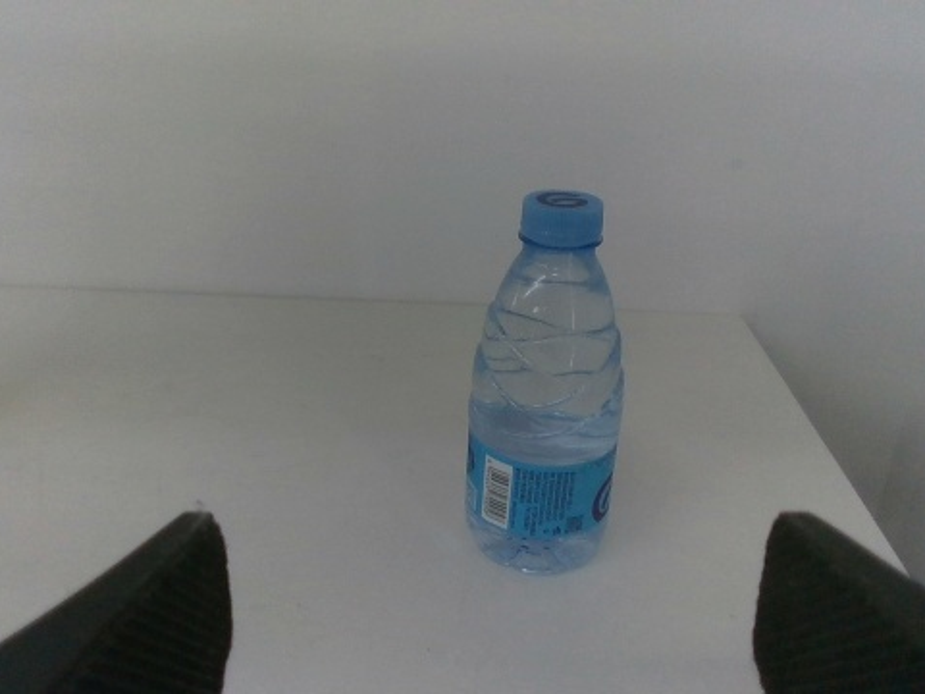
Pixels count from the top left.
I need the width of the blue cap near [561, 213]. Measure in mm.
30 mm
